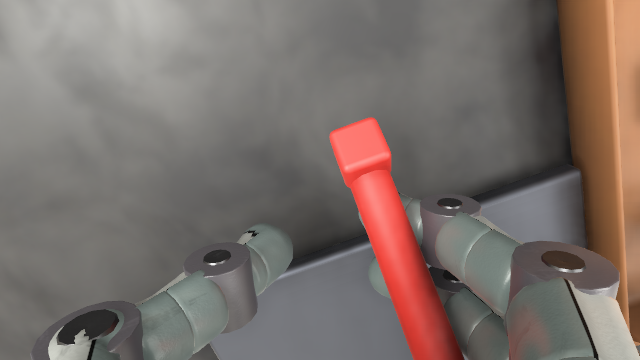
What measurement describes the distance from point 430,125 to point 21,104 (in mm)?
157

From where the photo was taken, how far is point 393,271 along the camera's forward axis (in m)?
0.10

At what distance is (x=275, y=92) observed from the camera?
14.3cm

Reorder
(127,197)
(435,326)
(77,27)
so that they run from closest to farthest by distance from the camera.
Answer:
(435,326) → (77,27) → (127,197)

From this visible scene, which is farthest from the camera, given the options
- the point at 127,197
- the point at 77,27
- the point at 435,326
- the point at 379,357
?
the point at 379,357

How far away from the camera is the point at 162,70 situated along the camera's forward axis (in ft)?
0.45

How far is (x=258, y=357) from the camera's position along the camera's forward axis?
17.5 cm

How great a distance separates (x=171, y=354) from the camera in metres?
0.08

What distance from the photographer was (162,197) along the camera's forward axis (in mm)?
154

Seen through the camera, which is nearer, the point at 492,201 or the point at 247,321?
the point at 247,321

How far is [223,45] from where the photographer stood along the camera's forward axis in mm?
136

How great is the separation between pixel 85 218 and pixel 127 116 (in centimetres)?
4.9

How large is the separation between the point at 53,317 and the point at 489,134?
0.21 meters

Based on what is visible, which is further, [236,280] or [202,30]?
[202,30]

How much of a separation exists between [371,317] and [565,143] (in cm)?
11.5

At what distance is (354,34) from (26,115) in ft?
0.41

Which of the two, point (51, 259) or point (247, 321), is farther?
point (51, 259)

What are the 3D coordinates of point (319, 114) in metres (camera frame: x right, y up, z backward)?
(0.000, 0.026, -0.148)

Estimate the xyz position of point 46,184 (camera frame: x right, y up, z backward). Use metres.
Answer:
(-0.109, -0.002, -0.148)

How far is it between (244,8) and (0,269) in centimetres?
15.1

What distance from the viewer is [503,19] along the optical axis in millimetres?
141

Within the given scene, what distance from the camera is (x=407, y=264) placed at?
0.310 ft

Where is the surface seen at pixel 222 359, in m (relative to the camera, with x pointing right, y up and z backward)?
(-0.046, -0.084, -0.173)
